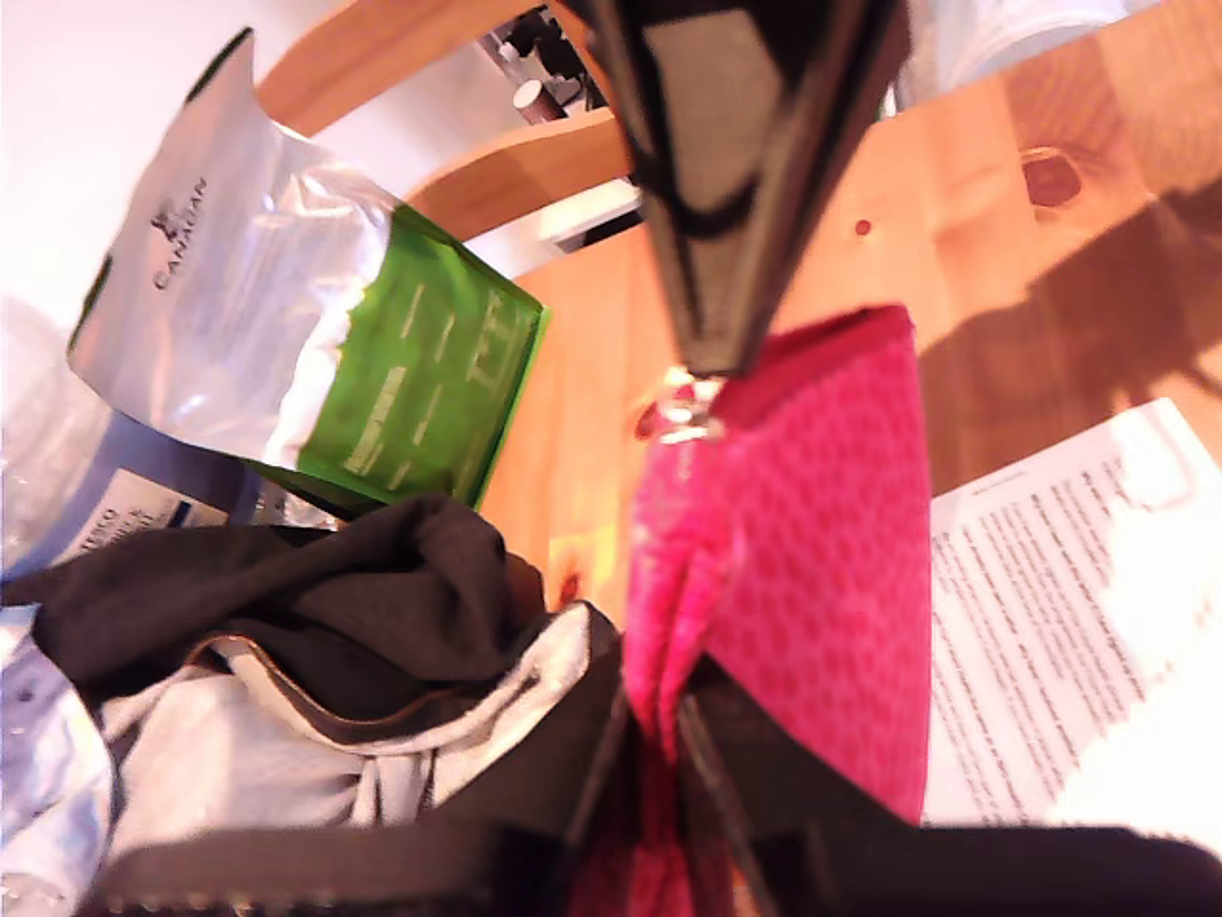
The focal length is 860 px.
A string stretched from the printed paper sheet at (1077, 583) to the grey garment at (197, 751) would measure thirty-nine centimetres.
